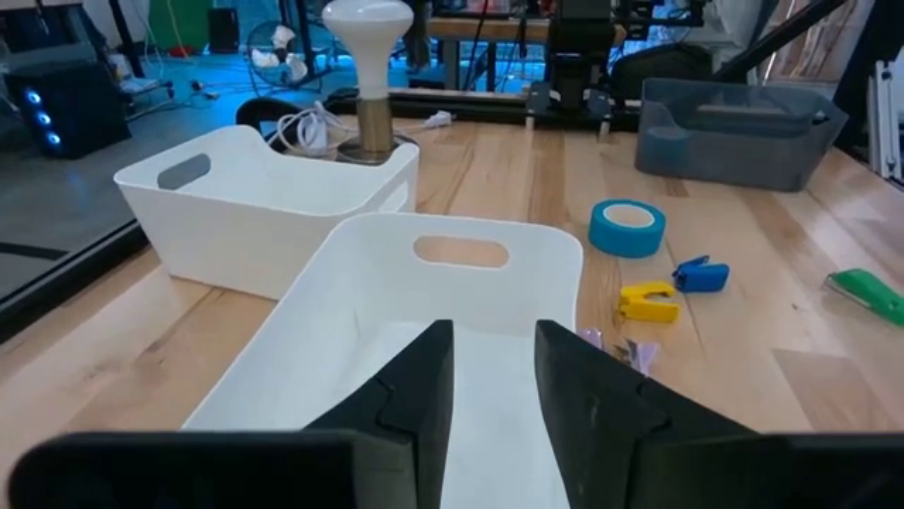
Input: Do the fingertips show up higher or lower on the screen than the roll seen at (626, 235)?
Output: Lower.
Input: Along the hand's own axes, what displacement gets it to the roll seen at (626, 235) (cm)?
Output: 13.0 cm to the right / 5.5 cm down / 26.6 cm forward.
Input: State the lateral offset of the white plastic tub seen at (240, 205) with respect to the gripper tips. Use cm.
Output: 14.4 cm to the left.
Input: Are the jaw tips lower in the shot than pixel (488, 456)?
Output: No.
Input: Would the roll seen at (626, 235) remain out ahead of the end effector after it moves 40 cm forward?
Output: No.
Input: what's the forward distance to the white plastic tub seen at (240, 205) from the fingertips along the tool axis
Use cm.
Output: 18.1 cm.
